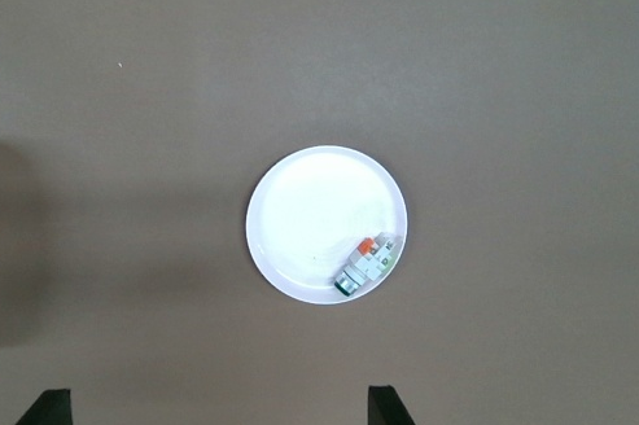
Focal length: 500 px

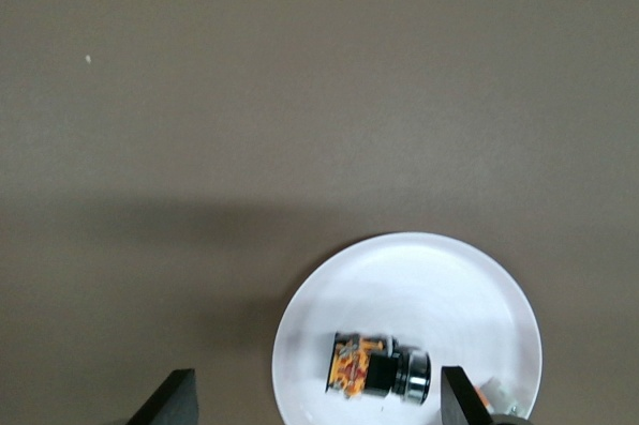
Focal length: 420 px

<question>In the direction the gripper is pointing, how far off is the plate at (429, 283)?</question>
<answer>approximately 129 mm</answer>
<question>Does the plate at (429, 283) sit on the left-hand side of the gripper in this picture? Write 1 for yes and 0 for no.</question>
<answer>0</answer>
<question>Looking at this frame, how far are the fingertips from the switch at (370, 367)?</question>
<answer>approximately 114 mm</answer>
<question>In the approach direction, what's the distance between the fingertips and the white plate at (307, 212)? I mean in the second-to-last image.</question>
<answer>approximately 428 mm</answer>
